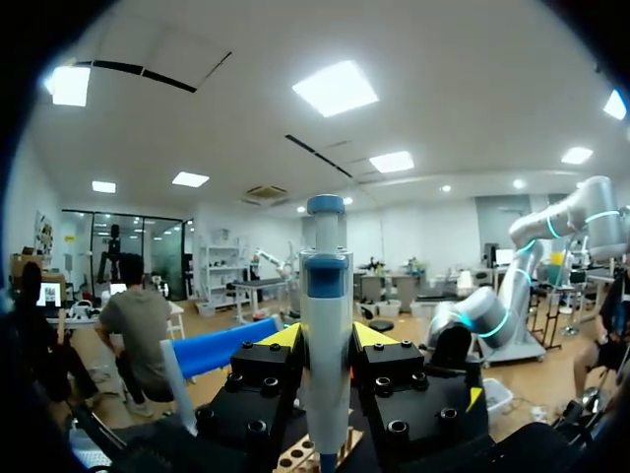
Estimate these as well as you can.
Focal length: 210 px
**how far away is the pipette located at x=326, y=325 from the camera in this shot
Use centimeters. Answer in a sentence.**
Relative to the camera, the pipette located at x=326, y=325 sits at a depth of 8.4cm.

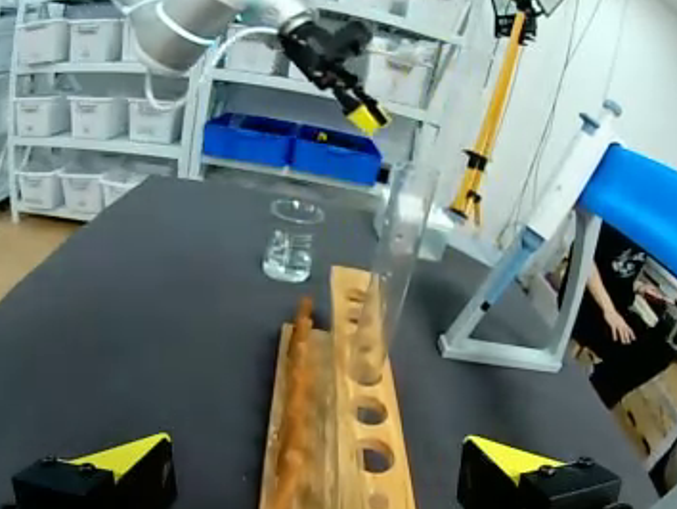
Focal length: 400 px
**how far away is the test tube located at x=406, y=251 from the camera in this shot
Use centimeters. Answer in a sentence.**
Relative to the camera, the test tube located at x=406, y=251 sits at a depth of 19.4cm.

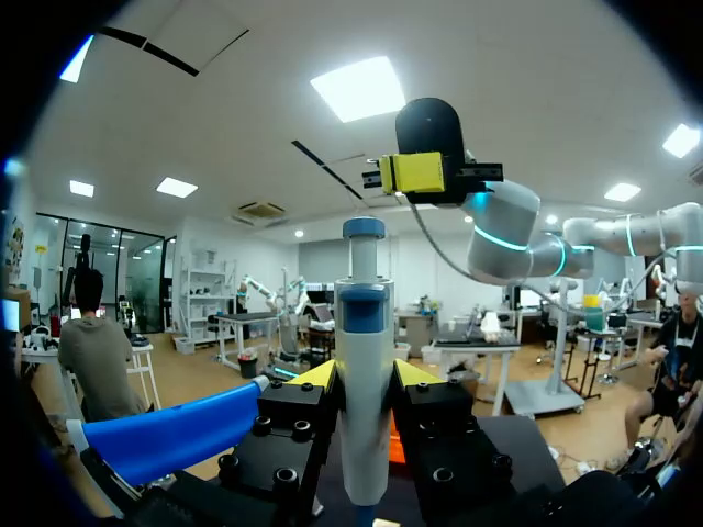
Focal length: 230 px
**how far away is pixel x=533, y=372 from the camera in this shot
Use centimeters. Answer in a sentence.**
Relative to the camera, pixel x=533, y=372 sits at a depth of 237.0cm.

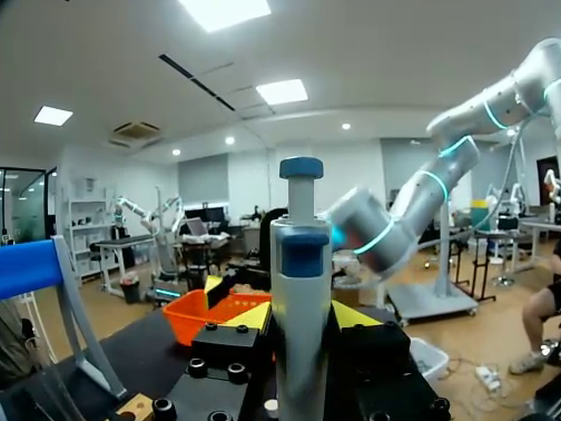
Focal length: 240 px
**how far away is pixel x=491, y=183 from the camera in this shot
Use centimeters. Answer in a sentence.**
Relative to the camera, pixel x=491, y=183 sits at a depth of 402.5cm.

